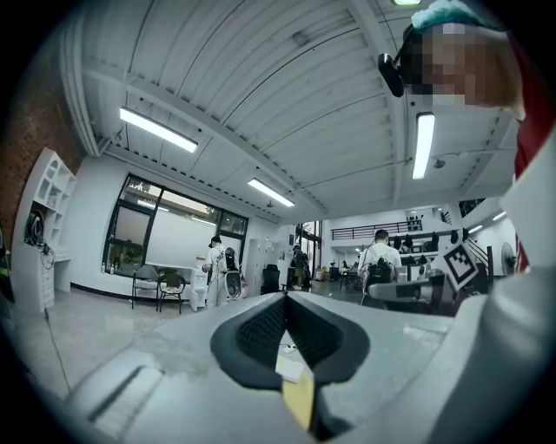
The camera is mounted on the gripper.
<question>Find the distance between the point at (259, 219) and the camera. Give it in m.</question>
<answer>approx. 4.38 m</answer>
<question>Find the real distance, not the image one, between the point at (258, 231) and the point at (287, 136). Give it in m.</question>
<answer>approx. 3.18 m</answer>
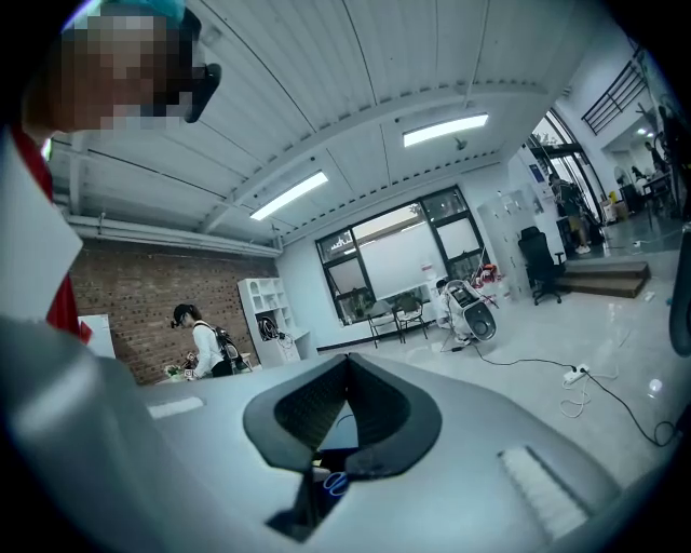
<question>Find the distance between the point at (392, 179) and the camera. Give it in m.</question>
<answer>approx. 2.81 m</answer>
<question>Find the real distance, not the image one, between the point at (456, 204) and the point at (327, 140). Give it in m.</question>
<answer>approx. 2.92 m</answer>
